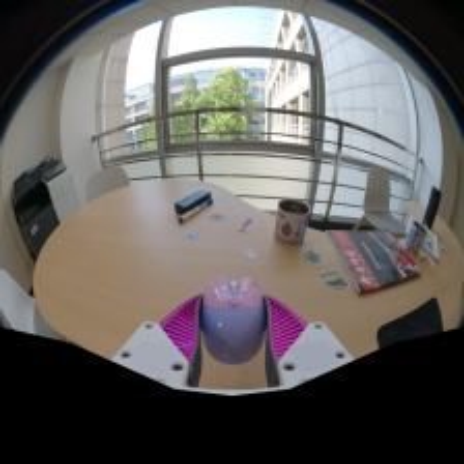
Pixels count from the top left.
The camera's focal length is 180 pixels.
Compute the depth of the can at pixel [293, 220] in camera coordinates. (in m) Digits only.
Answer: 0.355
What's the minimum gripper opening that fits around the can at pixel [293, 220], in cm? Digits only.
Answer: 6.7
